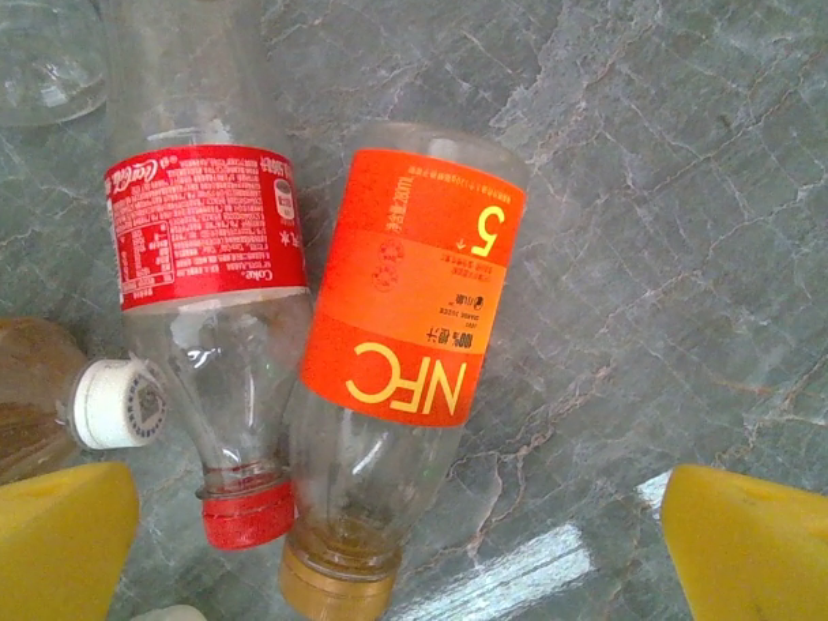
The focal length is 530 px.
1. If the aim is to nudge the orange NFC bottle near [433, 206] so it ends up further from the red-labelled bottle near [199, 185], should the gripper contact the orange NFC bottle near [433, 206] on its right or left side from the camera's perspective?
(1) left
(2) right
1
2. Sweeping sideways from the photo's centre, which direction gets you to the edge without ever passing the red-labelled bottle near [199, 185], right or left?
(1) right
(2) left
1
